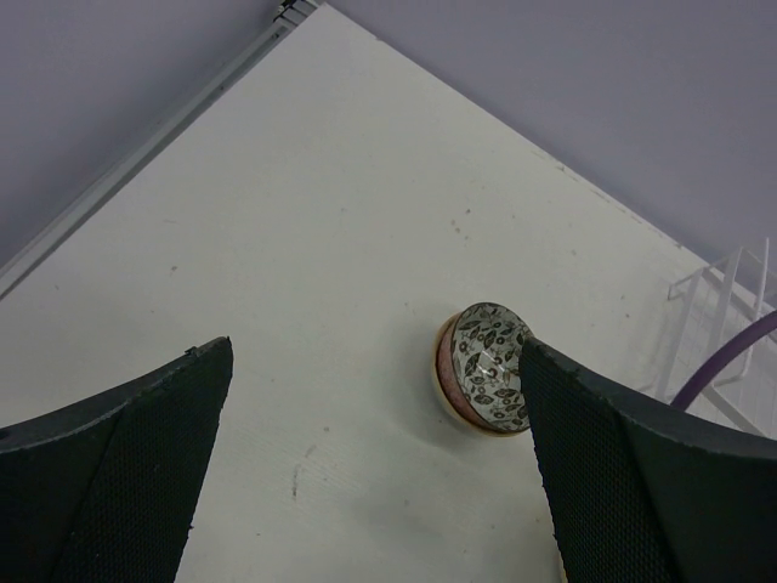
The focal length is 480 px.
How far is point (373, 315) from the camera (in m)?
0.471
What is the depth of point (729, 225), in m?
0.730
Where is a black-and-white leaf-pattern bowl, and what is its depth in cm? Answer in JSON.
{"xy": [488, 380], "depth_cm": 46.4}
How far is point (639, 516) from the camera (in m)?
0.073
